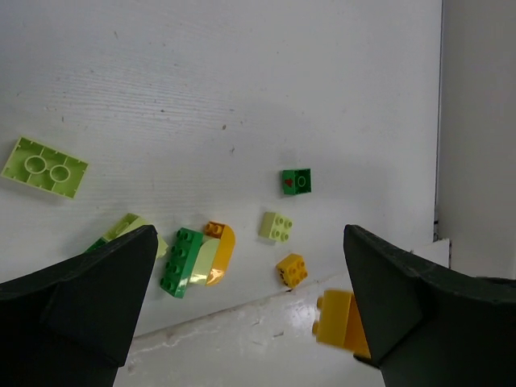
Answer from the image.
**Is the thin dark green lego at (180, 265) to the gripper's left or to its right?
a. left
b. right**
a

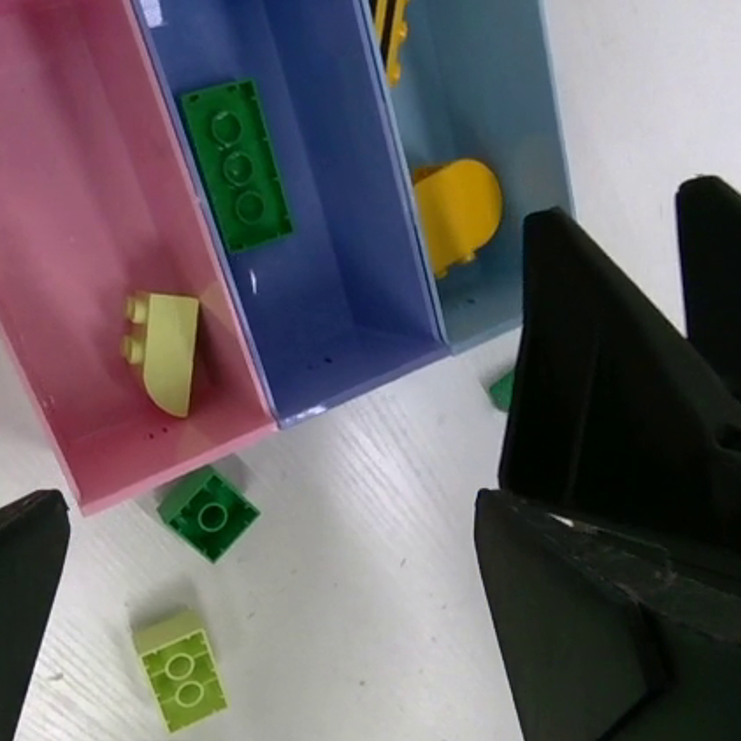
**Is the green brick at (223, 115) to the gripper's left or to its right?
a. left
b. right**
a

